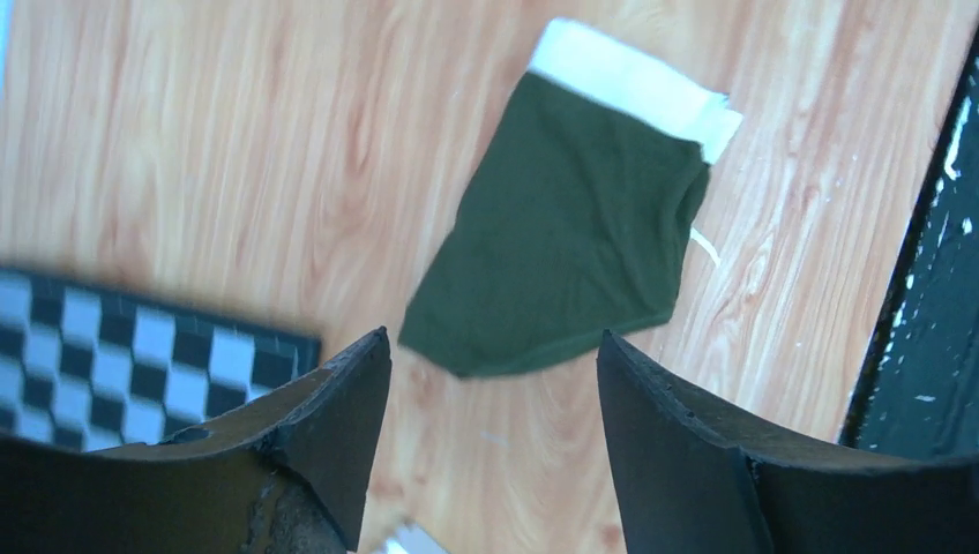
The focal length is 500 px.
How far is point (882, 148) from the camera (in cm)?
29.5
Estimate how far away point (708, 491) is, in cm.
7.3
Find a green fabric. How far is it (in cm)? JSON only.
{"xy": [555, 268], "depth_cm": 32.9}
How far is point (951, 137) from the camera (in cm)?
28.9
